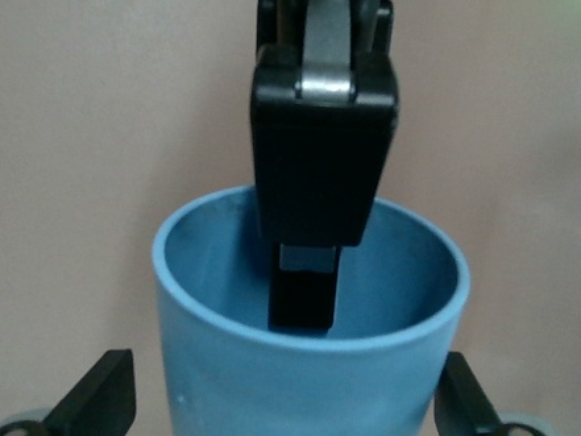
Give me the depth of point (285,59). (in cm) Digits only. 11.1
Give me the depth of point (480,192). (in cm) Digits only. 55.7
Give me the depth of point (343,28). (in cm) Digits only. 11.6
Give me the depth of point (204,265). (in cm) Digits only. 17.3
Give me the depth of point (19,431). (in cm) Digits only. 11.2
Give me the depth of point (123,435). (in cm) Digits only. 15.0
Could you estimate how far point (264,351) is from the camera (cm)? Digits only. 10.9
